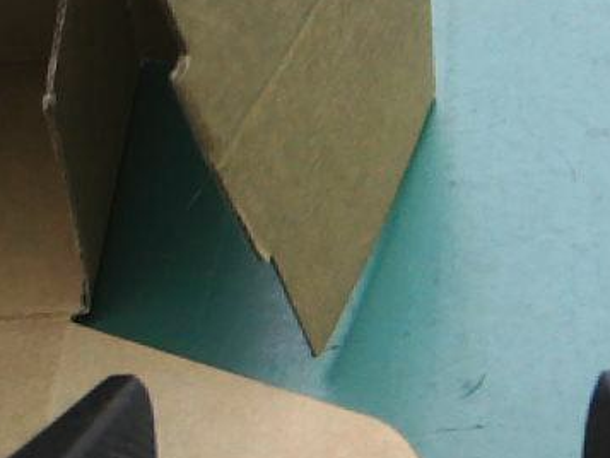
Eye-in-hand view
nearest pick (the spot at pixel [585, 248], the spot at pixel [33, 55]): the spot at pixel [585, 248]
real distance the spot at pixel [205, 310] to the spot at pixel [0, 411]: 2.4 in
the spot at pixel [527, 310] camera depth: 9.1 in
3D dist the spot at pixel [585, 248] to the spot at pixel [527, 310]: 1.0 in
